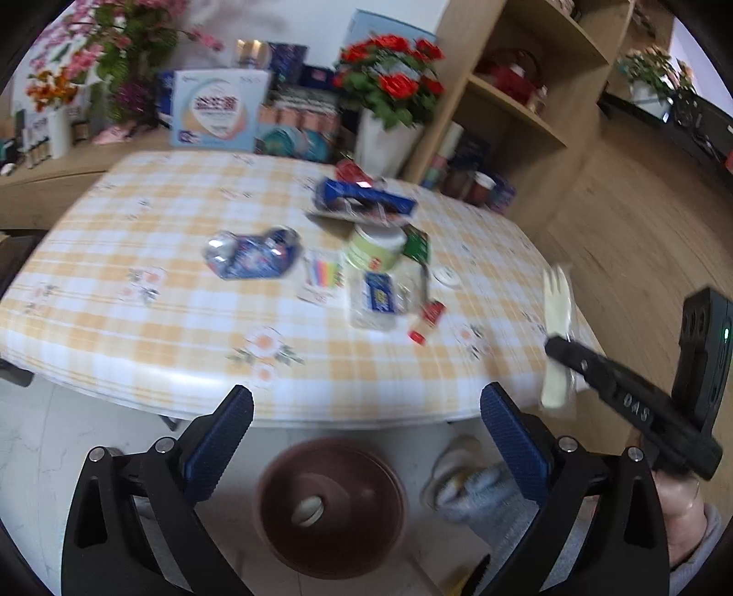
> Please determine how far apart the surface at (x=249, y=199) and the brown bin at (x=275, y=514) are.
~64 centimeters
> Which is further off, the surface at (x=226, y=435) or the brown bin at (x=275, y=514)?
The brown bin at (x=275, y=514)
> What is the distance between the camera and the surface at (x=285, y=104)?
~61 centimeters
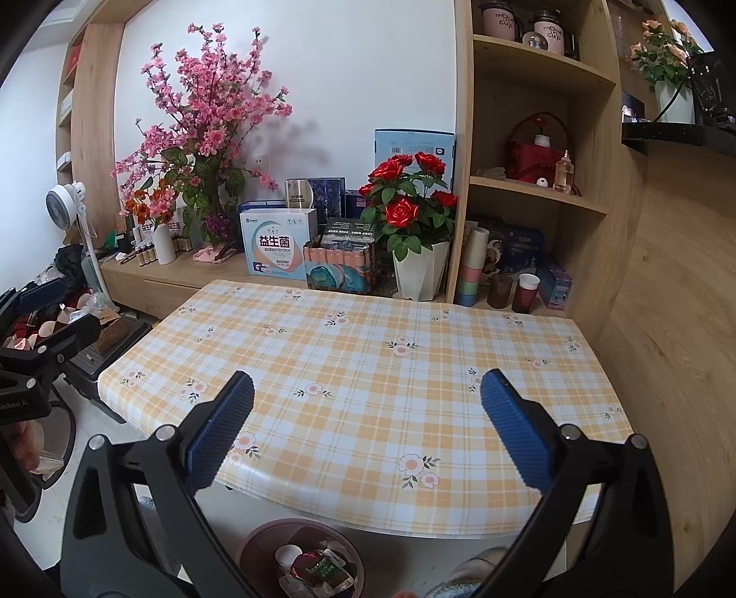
> Please determine how far apart the surface at (x=270, y=94) and the table at (x=368, y=368) are.
~113 centimeters
> Which is further off, the surface at (x=481, y=520) or the surface at (x=267, y=349)?
The surface at (x=267, y=349)
> What is the distance between the camera and the table at (x=368, y=368)?
~56 centimeters
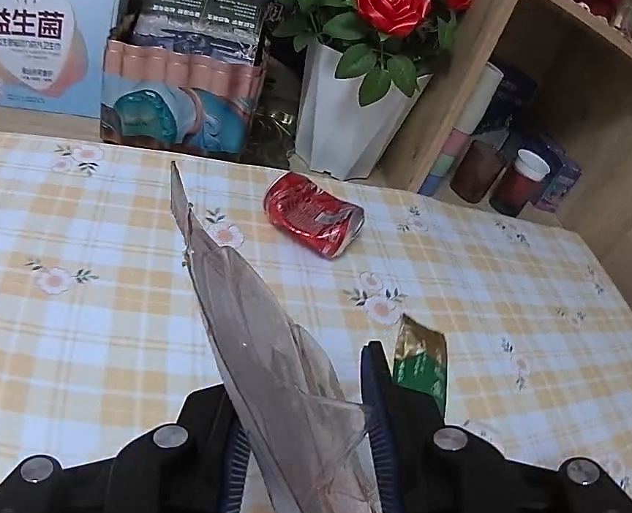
> Please determine how far apart the surface at (x=352, y=309) and the surface at (x=84, y=226) are.
~28 centimeters
> Which is further off, the surface at (x=374, y=178) or the surface at (x=352, y=309)?
The surface at (x=374, y=178)
> What is the distance between the camera and the surface at (x=617, y=153)?
~71 centimeters
